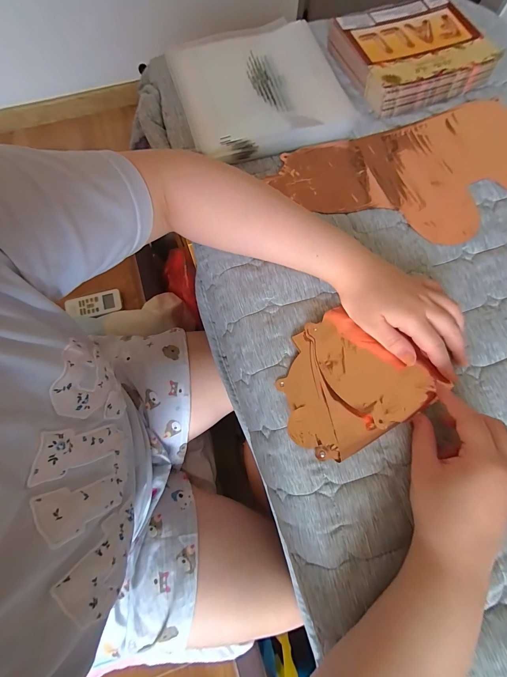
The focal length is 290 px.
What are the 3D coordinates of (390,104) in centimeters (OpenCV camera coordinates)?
(19.7, -33.6, 42.1)

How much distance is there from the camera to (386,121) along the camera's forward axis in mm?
436

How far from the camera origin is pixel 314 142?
1.342ft

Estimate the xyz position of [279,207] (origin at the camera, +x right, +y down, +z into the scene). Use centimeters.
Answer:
(2.9, -14.6, 32.4)

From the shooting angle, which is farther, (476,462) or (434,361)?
(434,361)

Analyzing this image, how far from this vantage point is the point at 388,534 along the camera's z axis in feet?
0.898

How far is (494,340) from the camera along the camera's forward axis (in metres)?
0.333

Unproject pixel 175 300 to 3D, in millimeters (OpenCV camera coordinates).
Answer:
(-186, -91, 693)

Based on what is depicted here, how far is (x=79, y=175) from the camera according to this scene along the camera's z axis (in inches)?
9.94

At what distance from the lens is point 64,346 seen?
0.277 metres

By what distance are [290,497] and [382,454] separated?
4.08 inches

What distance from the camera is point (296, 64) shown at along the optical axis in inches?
17.12

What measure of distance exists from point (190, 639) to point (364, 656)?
0.352m

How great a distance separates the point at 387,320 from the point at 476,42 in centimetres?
47.9

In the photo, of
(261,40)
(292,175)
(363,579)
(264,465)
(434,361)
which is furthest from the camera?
(261,40)

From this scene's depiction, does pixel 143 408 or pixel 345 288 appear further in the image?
pixel 143 408

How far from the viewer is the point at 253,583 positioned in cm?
46.6

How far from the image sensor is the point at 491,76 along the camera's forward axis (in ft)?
1.490

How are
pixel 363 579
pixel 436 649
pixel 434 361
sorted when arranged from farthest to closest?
pixel 434 361
pixel 363 579
pixel 436 649

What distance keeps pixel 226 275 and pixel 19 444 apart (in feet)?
0.846

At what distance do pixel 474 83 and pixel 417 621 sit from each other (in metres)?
0.673

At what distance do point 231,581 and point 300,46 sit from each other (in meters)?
0.824

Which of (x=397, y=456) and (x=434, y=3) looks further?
(x=434, y=3)
